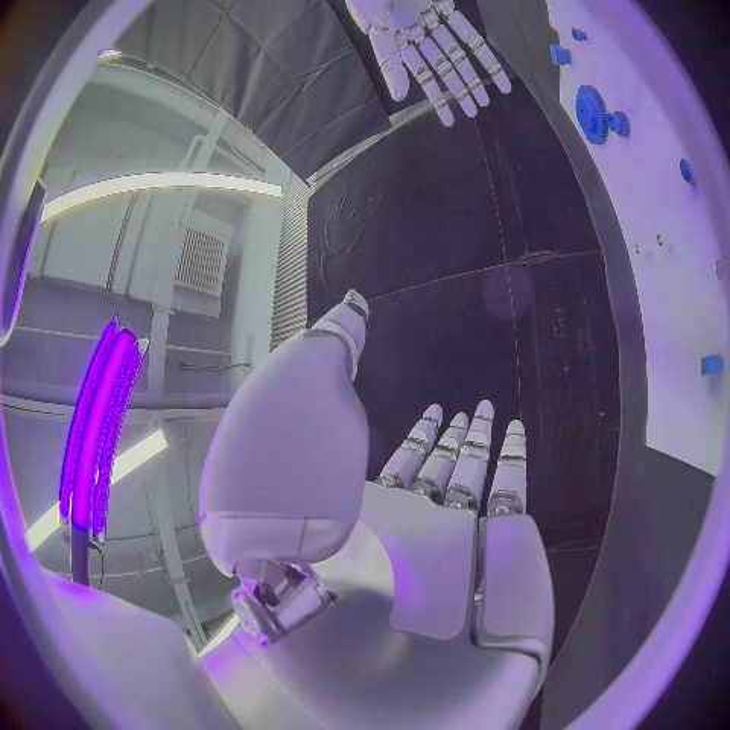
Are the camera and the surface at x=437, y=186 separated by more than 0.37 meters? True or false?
true
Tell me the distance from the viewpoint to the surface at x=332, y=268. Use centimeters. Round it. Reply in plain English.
The distance between the lens and the surface at x=332, y=268 is 100 centimeters.
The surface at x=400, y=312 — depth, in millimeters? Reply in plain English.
Looking through the camera, the surface at x=400, y=312 is about 763 millimeters away.
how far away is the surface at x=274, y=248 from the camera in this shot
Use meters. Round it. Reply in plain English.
The range from the camera to the surface at x=274, y=248 is 1.44 meters.
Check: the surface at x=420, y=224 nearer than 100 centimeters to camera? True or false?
true
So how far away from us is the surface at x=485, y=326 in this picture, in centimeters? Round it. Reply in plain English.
The surface at x=485, y=326 lies at roughly 58 centimeters from the camera.
